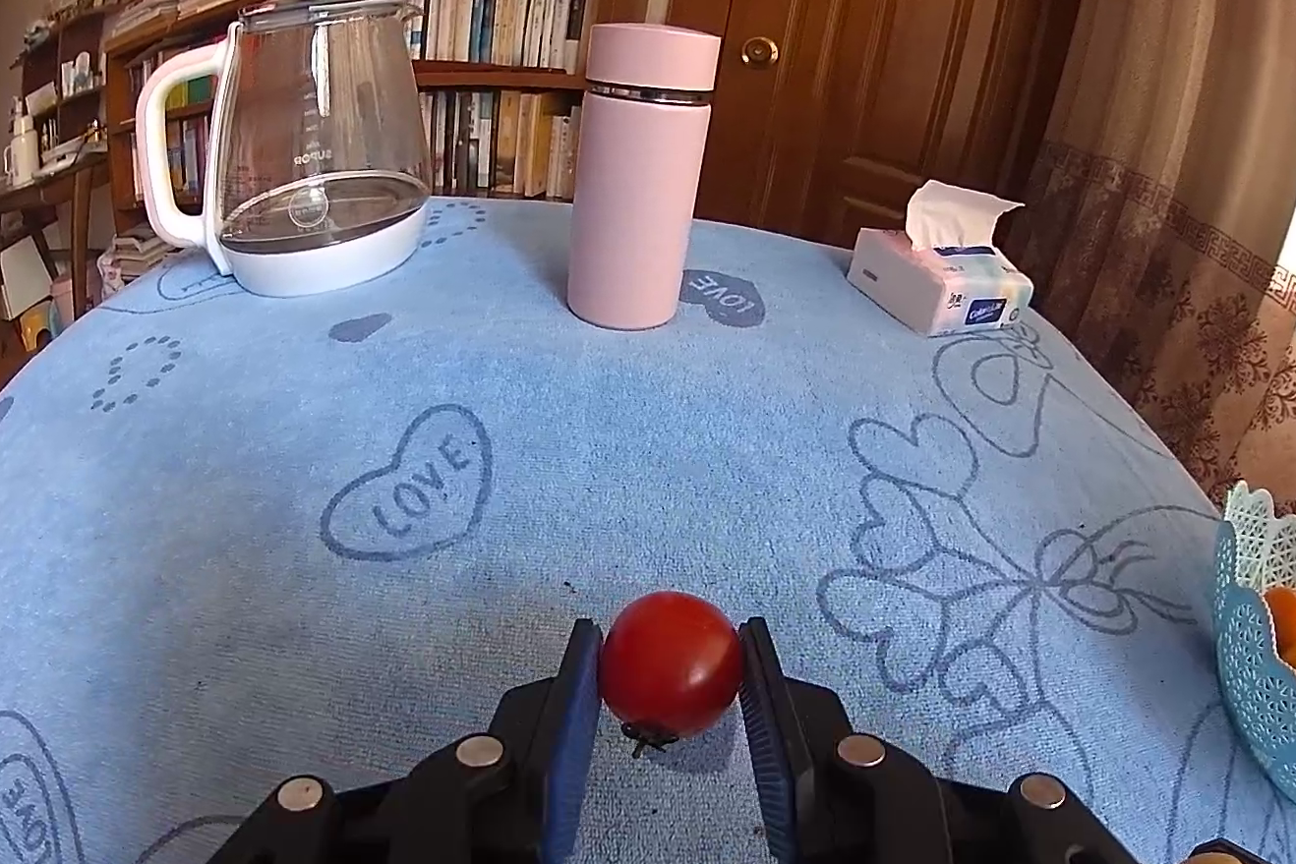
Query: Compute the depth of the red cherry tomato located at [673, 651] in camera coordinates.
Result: 10.7 centimeters
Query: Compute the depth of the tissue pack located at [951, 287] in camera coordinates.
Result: 35.5 centimeters
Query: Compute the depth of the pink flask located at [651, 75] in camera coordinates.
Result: 22.7 centimeters
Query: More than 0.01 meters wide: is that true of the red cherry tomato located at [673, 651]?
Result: yes
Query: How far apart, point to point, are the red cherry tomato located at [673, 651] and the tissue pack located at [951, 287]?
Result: 34.9 centimeters
